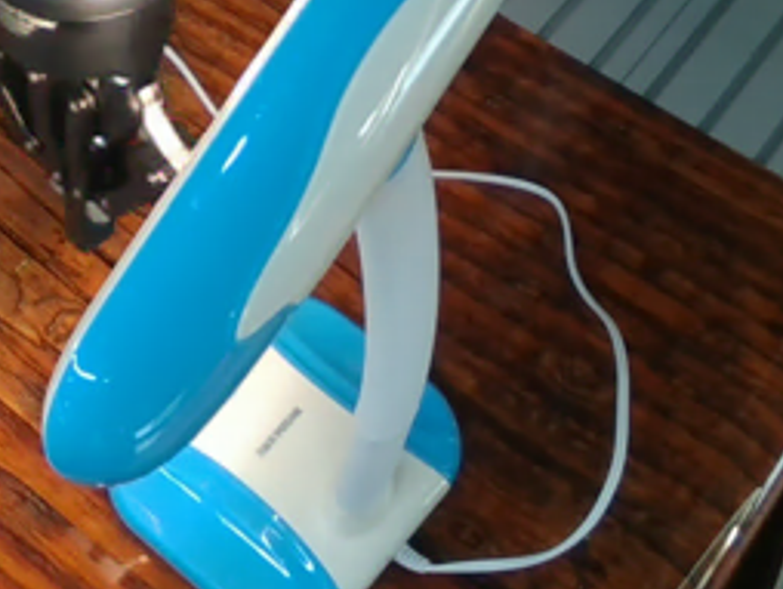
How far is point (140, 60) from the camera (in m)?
0.545
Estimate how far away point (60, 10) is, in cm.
51.9
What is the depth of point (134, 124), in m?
0.562
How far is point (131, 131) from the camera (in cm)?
56.8
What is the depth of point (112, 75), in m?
0.553
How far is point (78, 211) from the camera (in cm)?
62.9
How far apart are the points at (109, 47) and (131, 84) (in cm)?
2.2
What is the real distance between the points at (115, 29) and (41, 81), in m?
0.063
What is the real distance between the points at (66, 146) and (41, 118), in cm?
1.6
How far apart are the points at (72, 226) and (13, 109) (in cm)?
6.0
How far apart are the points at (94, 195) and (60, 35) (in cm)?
10.3
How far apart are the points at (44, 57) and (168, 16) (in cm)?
5.0
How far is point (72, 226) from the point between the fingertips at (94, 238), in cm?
1.8
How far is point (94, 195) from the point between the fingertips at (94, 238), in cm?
4.8
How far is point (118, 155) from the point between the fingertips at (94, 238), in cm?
6.3
